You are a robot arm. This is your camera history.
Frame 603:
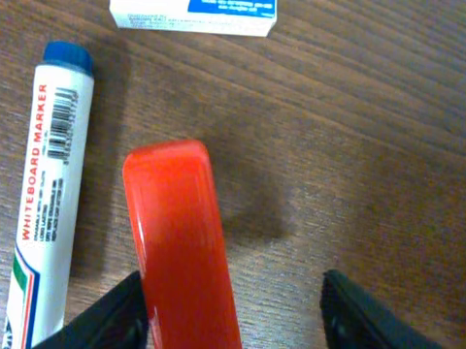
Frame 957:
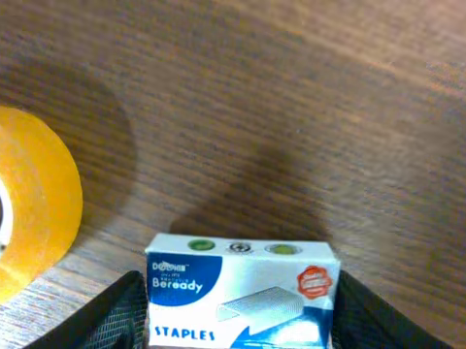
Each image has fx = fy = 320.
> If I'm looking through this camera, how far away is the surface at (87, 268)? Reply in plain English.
It's roughly 10.3 cm from the lens.
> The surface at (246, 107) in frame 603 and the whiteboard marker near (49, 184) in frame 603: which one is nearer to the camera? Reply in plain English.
That would be the whiteboard marker near (49, 184) in frame 603.
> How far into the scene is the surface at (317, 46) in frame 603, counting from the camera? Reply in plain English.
I'd estimate 12.0 cm.
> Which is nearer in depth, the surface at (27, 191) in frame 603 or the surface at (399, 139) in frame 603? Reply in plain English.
The surface at (27, 191) in frame 603.
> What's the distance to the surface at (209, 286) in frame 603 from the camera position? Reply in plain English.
Around 7.4 cm.
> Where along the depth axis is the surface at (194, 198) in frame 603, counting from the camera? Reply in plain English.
Estimated at 7.2 cm.
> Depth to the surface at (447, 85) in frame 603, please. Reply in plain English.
That's 12.7 cm.
